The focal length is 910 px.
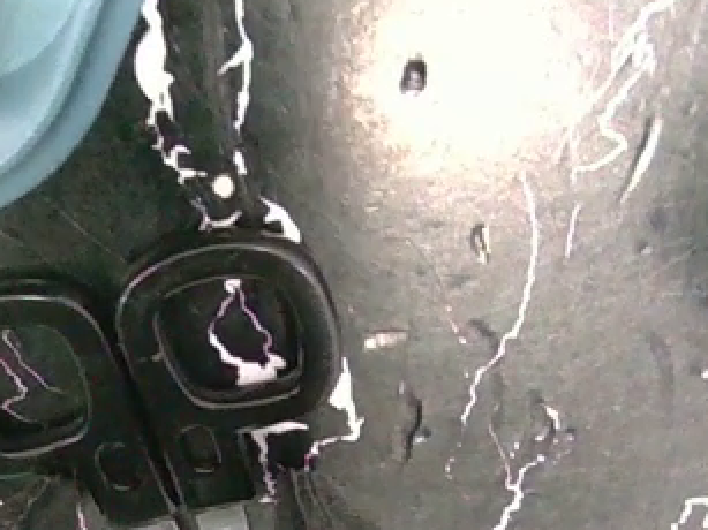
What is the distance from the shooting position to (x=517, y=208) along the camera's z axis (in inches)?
5.14

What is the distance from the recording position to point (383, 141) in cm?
12.3

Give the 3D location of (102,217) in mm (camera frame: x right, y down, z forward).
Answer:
(-34, -6, 121)

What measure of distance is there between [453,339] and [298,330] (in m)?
0.024

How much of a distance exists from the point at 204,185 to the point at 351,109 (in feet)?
0.070

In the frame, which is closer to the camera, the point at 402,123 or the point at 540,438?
the point at 402,123

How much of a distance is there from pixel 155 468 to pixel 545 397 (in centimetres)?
6.3

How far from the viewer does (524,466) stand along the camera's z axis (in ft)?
0.507

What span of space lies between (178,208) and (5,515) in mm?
47

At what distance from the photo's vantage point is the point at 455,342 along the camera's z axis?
140mm

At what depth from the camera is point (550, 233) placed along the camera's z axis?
0.438ft

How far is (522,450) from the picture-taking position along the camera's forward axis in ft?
0.501

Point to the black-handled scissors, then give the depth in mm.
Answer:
(130,376), 130 mm

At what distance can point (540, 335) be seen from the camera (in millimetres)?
142

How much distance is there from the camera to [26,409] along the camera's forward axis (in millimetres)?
133

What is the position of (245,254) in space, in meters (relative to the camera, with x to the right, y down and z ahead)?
(-0.015, -0.001, 0.124)

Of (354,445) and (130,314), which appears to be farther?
(354,445)

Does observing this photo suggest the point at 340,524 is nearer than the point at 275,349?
Yes
